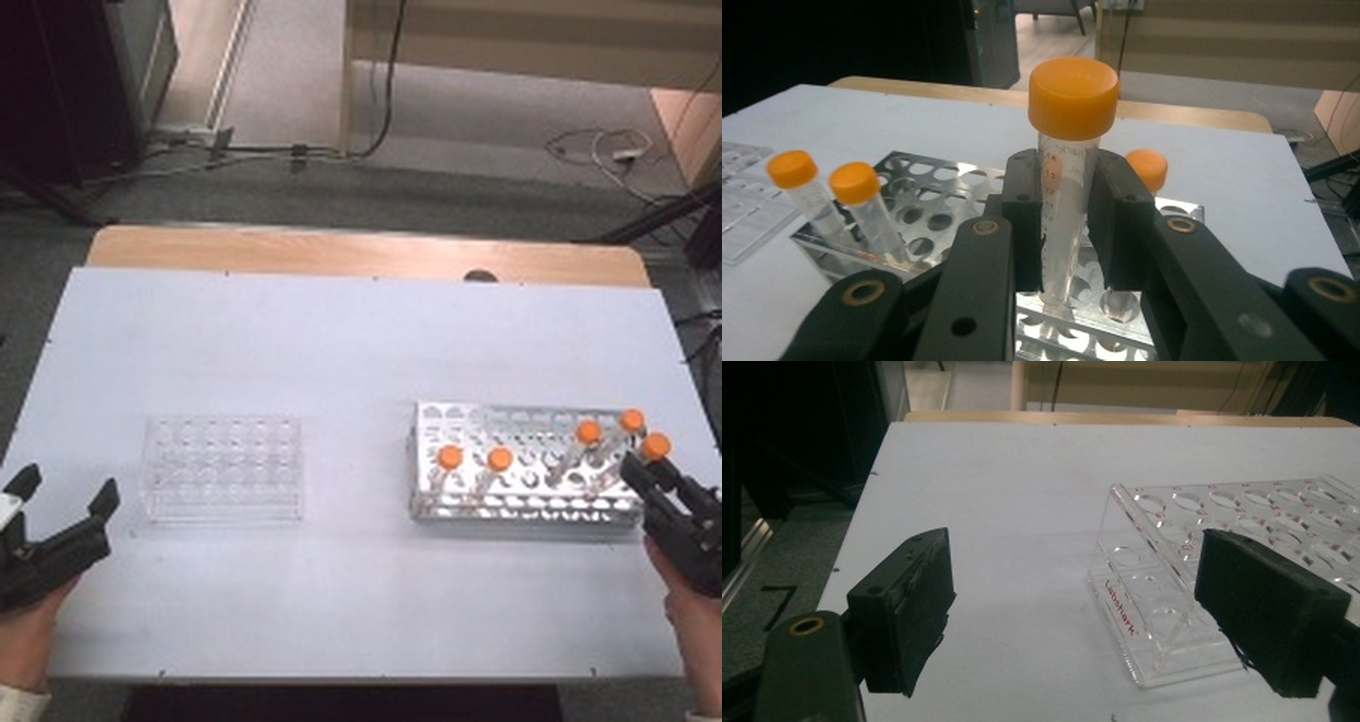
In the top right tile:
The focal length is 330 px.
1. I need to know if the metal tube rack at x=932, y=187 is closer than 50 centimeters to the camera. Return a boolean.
True
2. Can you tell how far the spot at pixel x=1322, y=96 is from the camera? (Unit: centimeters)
Roughly 179.6 centimeters.
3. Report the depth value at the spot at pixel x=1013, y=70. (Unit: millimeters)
Its depth is about 2121 millimeters.
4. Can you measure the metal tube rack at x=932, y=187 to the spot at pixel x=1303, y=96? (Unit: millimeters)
They're about 2447 millimeters apart.
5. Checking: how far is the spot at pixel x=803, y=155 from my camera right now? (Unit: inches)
Looks like 6.9 inches.
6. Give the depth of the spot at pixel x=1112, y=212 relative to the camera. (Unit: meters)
Depth: 0.078 meters.
